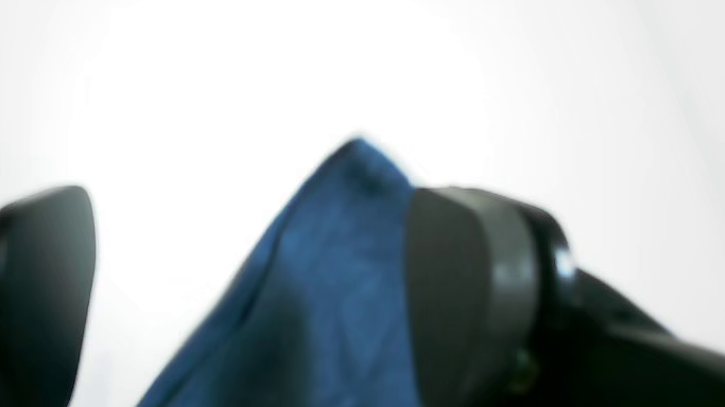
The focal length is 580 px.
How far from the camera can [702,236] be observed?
10.05 inches

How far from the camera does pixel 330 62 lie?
205 mm

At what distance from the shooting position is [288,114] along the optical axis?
0.19 meters

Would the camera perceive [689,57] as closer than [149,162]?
No

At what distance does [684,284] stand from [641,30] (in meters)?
0.11

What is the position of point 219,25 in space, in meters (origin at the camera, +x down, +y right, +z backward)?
(-0.058, -0.048, -0.190)

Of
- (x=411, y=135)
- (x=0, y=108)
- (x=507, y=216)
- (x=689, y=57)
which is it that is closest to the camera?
(x=507, y=216)

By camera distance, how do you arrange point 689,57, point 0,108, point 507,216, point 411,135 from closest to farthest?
1. point 507,216
2. point 0,108
3. point 411,135
4. point 689,57

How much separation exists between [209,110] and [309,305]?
0.227 feet

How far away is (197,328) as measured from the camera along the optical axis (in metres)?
0.16

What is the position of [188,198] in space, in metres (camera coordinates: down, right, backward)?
(-0.002, -0.053, -0.171)

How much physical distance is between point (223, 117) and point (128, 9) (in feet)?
0.15

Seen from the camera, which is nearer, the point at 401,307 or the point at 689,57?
the point at 401,307

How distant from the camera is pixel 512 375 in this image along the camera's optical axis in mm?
83

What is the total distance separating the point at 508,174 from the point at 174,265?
12.6 centimetres

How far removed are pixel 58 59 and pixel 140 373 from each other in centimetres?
9.7

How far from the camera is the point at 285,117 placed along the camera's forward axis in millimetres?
192

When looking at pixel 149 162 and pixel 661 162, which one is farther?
pixel 661 162

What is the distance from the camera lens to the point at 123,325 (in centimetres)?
15.3

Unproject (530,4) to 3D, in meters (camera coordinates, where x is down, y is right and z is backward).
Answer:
(-0.077, 0.063, -0.250)

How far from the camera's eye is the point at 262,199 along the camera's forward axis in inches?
7.10

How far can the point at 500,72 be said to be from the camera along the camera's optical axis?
0.769 ft
